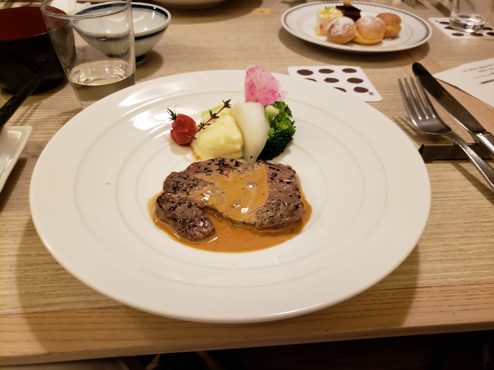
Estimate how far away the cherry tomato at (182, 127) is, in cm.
30.3
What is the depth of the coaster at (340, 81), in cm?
42.1
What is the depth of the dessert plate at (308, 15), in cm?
52.8
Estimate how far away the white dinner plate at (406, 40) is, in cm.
52.8
